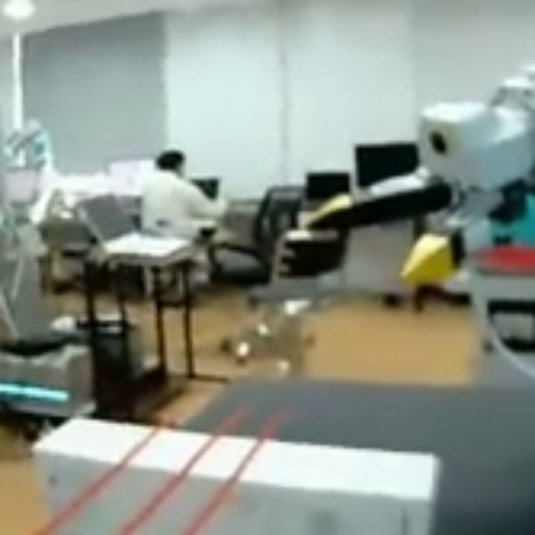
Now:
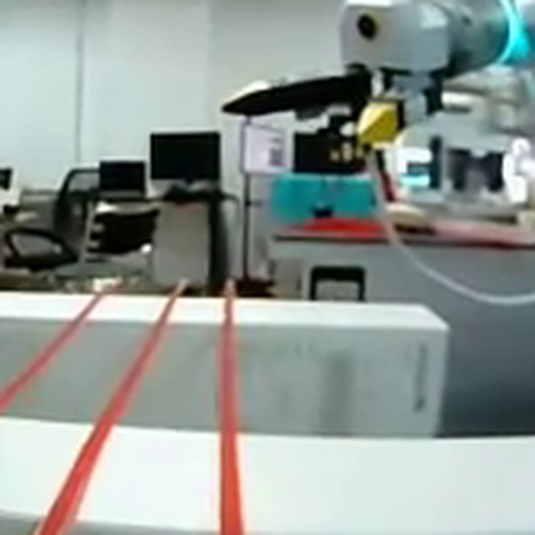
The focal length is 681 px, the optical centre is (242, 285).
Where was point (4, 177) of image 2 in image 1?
[211, 188]
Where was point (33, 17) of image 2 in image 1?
[234, 30]
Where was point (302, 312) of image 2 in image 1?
[310, 466]
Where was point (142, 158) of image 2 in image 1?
[347, 168]
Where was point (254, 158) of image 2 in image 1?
hidden
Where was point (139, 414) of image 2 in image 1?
out of view
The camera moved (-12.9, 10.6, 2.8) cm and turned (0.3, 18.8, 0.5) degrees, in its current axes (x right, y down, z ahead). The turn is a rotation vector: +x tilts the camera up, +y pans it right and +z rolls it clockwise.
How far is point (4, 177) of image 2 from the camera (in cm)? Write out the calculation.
In image 1: (211, 188)
Lens distortion: too large to triangulate
Depth by eye ~ 509.7 cm
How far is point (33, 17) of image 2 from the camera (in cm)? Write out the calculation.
In image 1: (234, 30)
Lens distortion: too large to triangulate
Depth by eye ~ 520.9 cm
